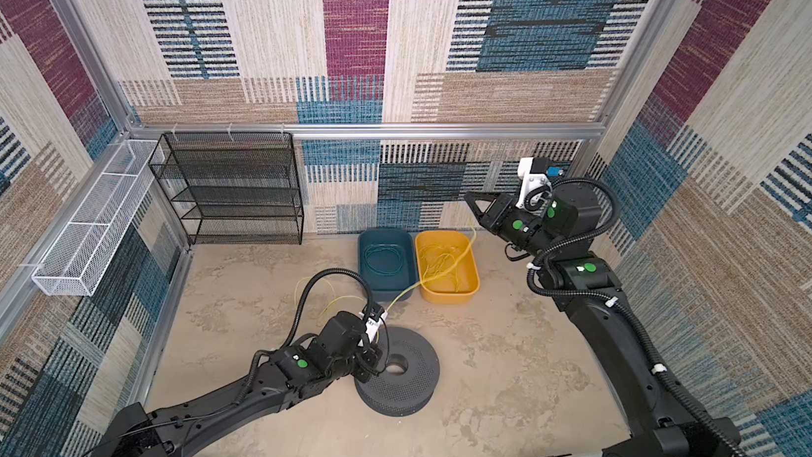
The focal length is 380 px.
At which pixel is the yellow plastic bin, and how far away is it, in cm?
(447, 262), 113.1 cm
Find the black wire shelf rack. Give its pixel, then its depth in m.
(221, 187), 1.122 m
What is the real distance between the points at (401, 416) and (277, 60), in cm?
85.7
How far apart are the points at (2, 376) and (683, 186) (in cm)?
128.3
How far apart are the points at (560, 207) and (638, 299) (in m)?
0.533
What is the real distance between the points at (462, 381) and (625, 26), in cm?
87.5
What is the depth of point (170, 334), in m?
1.023
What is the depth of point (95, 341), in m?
0.827
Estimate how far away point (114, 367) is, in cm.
88.5
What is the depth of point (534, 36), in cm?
83.3
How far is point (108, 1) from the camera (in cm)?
75.7
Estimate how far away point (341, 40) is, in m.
0.825
